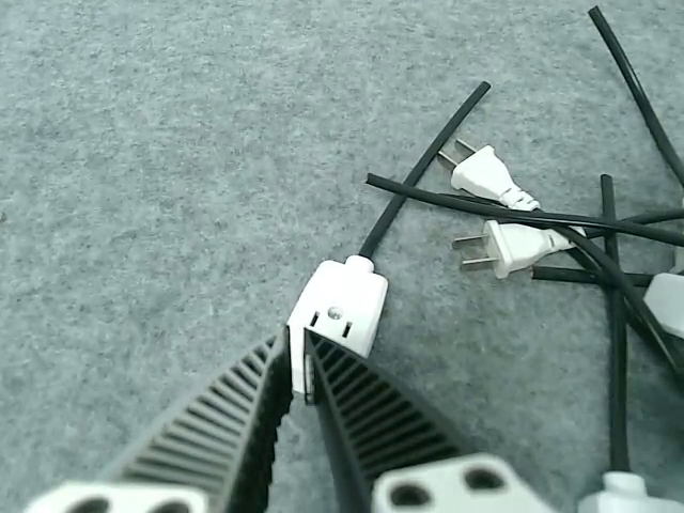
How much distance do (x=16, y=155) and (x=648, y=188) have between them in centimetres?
30.7

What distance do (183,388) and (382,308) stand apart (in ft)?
0.259

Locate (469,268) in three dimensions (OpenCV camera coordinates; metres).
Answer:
(0.055, 0.005, 0.205)

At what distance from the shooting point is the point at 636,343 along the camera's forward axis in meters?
0.187

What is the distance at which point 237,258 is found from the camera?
0.683ft

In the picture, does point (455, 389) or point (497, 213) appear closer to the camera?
point (455, 389)

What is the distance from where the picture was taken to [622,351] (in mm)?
179

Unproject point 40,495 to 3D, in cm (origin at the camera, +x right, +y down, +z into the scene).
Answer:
(-9.9, 7.9, 15.9)

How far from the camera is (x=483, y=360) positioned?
0.603ft

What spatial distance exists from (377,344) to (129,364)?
0.309 ft

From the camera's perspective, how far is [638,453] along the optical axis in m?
0.167

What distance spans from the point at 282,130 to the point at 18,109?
0.142m

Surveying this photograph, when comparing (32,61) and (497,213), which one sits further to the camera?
(32,61)

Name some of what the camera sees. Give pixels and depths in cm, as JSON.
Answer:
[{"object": "outlet block", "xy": [340, 308], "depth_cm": 17.2}]

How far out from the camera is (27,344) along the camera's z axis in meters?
0.187

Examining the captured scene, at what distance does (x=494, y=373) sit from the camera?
0.181 meters

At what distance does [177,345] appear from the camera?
187mm

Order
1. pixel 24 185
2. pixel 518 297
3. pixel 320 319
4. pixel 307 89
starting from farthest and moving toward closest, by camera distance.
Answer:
pixel 307 89 → pixel 24 185 → pixel 518 297 → pixel 320 319
